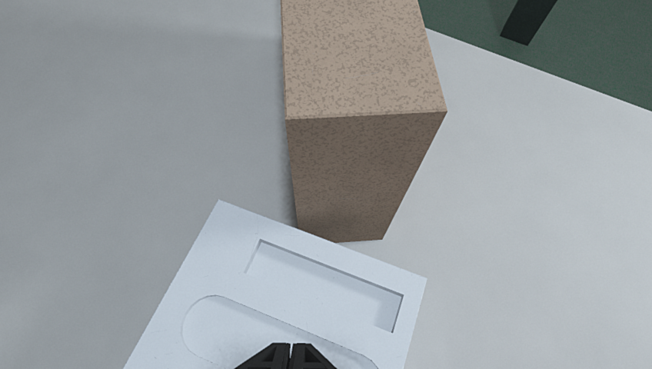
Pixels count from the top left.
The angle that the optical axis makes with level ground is 64 degrees.
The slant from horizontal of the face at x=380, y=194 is 90 degrees.
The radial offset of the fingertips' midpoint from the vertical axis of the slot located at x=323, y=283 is 4 cm.
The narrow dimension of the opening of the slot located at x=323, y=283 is 2 cm.
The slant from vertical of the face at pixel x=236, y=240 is 90 degrees.
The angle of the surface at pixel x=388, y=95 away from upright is 90 degrees.
